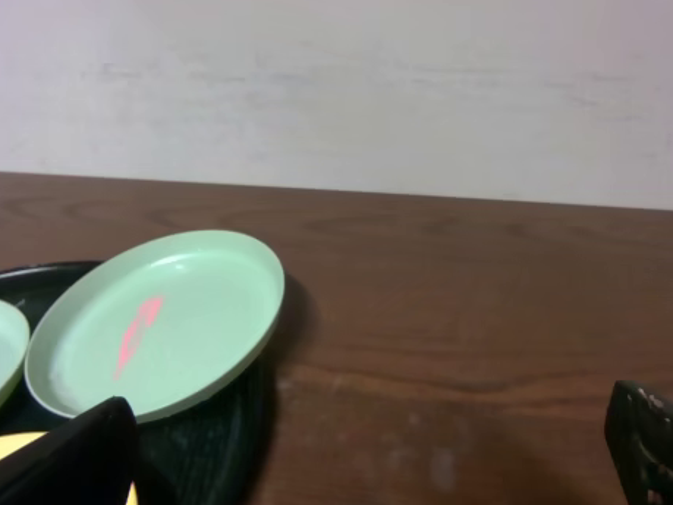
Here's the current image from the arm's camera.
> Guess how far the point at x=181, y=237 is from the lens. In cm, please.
42.7
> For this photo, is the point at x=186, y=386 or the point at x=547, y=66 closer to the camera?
point at x=186, y=386
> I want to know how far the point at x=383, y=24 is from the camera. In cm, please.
52.9
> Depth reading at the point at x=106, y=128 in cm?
65.1
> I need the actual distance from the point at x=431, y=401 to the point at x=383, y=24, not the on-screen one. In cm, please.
41.4
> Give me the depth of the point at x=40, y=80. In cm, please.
63.4
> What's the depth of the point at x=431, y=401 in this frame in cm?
31.7
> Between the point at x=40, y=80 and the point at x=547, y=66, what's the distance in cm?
63.2
